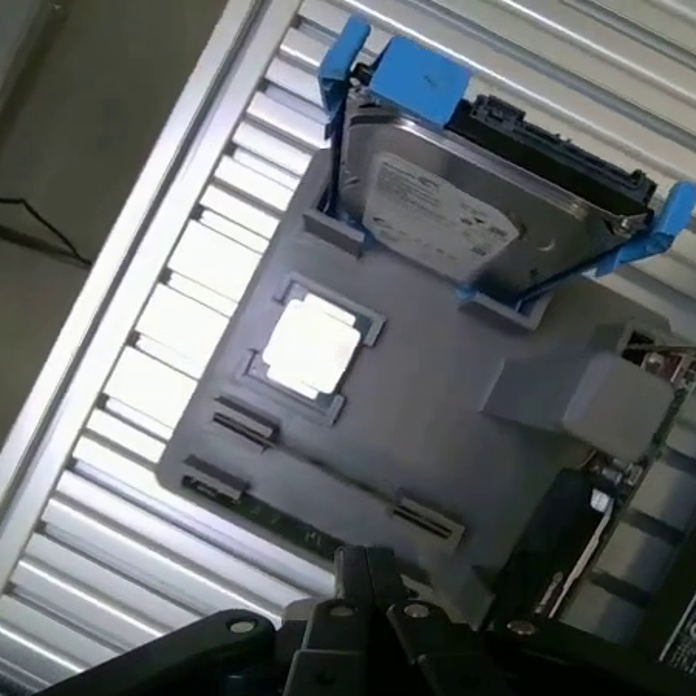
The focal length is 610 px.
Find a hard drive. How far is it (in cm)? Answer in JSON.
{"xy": [444, 211], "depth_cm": 23.4}
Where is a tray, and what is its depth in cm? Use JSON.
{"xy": [444, 449], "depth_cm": 33.0}
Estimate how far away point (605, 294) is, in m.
0.33
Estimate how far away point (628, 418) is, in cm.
19.2
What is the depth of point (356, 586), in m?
0.12
